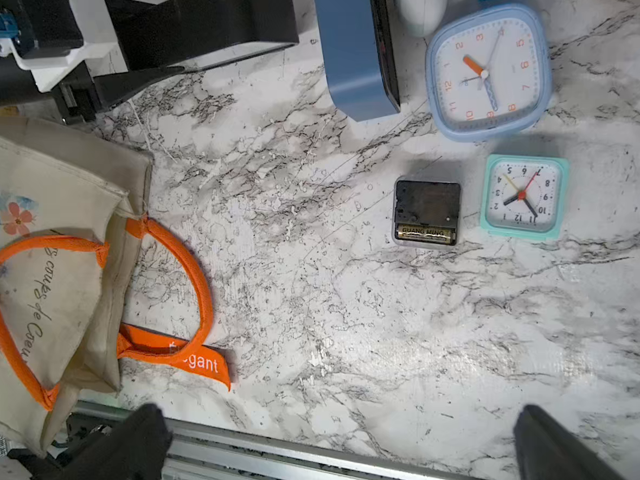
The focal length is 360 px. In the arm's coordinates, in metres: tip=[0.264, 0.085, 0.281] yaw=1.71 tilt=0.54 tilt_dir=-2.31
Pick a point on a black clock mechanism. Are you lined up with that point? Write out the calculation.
Black clock mechanism: at (426, 212)
Spot straight below the gripper: (447, 265)
Offset right in the picture ~ -0.017 m
Offset up in the picture ~ 0.048 m
Picture right, in the arm's axes = (cos(yaw), sin(yaw)) = (cos(1.71), sin(1.71)) = (-0.139, 0.990)
Picture up, in the arm's axes = (-sin(yaw), cos(yaw)) = (-0.990, -0.139)
Move = offset right * picture right + offset up * picture up = -0.017 * (-0.139, 0.990) + 0.048 * (-0.990, -0.139) = (-0.045, -0.024) m
Target = tip + move = (0.264, 0.085) + (-0.045, -0.024) = (0.219, 0.061) m
Length of the move = sqrt((-0.045)**2 + (-0.024)**2) = 0.051 m
Lined up (within 0.02 m)? 0.051 >= 0.02, so no
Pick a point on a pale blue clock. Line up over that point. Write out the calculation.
Pale blue clock: at (488, 71)
Spot straight below the gripper: (447, 265)
Offset right in the picture ~ 0.033 m
Offset up in the picture ~ 0.157 m
Picture right, in the arm's axes = (cos(yaw), sin(yaw)) = (cos(1.71), sin(1.71)) = (-0.139, 0.990)
Picture up, in the arm's axes = (-sin(yaw), cos(yaw)) = (-0.990, -0.139)
Move = offset right * picture right + offset up * picture up = 0.033 * (-0.139, 0.990) + 0.157 * (-0.990, -0.139) = (-0.160, 0.011) m
Target = tip + move = (0.264, 0.085) + (-0.160, 0.011) = (0.104, 0.096) m
Length of the move = sqrt((-0.160)**2 + 0.011**2) = 0.160 m
Lined up already (within 0.02 m)? 0.160 >= 0.02, so no
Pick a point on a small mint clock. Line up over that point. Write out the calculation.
Small mint clock: at (523, 197)
Spot straight below the gripper: (447, 265)
Offset right in the picture ~ 0.061 m
Offset up in the picture ~ 0.061 m
Picture right, in the arm's axes = (cos(yaw), sin(yaw)) = (cos(1.71), sin(1.71)) = (-0.139, 0.990)
Picture up, in the arm's axes = (-sin(yaw), cos(yaw)) = (-0.990, -0.139)
Move = offset right * picture right + offset up * picture up = 0.061 * (-0.139, 0.990) + 0.061 * (-0.990, -0.139) = (-0.069, 0.052) m
Target = tip + move = (0.264, 0.085) + (-0.069, 0.052) = (0.195, 0.137) m
Length of the move = sqrt((-0.069)**2 + 0.052**2) = 0.086 m
Lined up already (within 0.02 m)? 0.086 >= 0.02, so no
